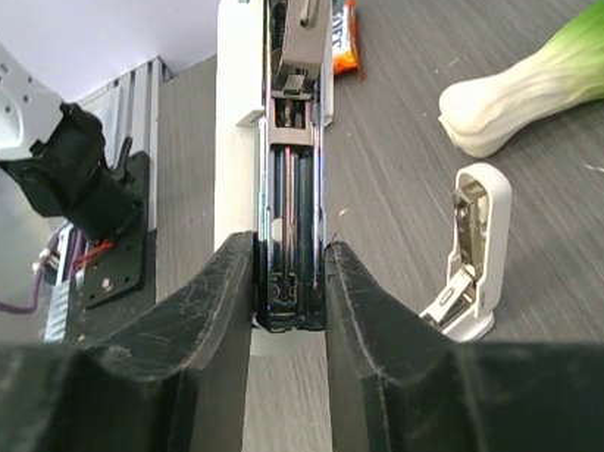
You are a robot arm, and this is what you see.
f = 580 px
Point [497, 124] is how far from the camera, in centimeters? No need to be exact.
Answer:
41 cm.
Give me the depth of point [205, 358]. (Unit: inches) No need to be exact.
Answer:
3 in.
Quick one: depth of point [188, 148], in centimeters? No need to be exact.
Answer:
65 cm.
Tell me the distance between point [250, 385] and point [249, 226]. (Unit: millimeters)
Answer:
306 mm.
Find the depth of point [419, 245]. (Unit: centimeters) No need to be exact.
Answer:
43 cm.
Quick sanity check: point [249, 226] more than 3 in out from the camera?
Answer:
Yes.
